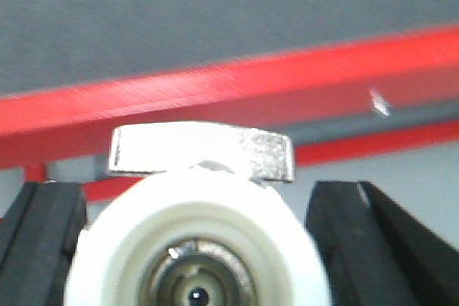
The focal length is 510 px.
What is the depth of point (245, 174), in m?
0.115
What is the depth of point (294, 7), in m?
0.463
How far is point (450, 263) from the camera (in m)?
0.080
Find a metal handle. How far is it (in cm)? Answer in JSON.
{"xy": [199, 150], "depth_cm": 11.6}
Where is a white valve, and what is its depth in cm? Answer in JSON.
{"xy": [195, 241], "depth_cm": 9.2}
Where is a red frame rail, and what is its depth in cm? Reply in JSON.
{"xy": [207, 97], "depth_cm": 39.0}
